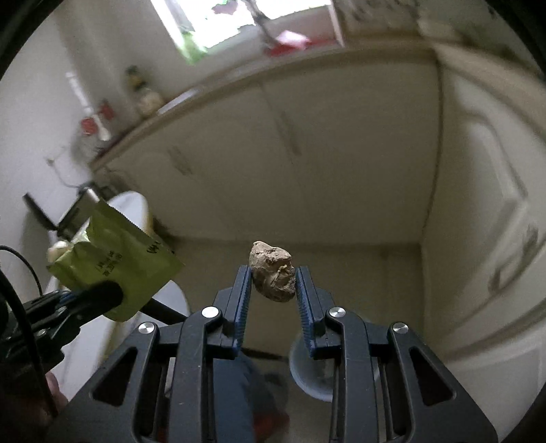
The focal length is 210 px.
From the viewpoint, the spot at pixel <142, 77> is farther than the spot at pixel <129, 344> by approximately 901mm.
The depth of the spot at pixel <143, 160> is 794mm.
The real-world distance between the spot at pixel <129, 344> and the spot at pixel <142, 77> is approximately 1563mm.
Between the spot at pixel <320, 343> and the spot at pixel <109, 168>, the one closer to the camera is the spot at pixel <320, 343>.
